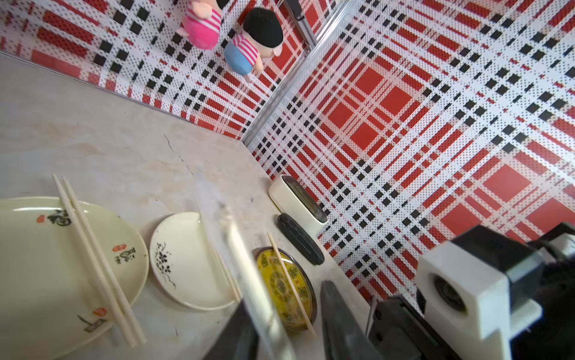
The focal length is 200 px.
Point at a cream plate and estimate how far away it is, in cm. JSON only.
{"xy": [188, 271], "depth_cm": 27.2}
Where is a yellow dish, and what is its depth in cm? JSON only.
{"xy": [284, 300], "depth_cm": 35.5}
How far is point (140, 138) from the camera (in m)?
0.41
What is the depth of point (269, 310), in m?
0.07
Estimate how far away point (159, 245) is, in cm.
26.6
